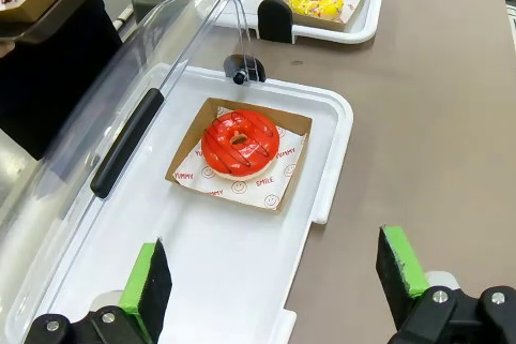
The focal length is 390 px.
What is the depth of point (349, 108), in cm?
48.1
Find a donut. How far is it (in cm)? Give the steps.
Position in the image: (240, 143)
Opposite edges: (214, 170), (266, 118)
Size in pixels = sqrt((266 - 214)^2 + (170 - 118)^2) = 74 px
Actual size ≈ 9.0 cm
Depth = focal length * actual size / size in pixels = 390 * 9.0 / 74 = 47.4 cm
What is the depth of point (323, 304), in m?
0.367
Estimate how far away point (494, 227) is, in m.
0.393
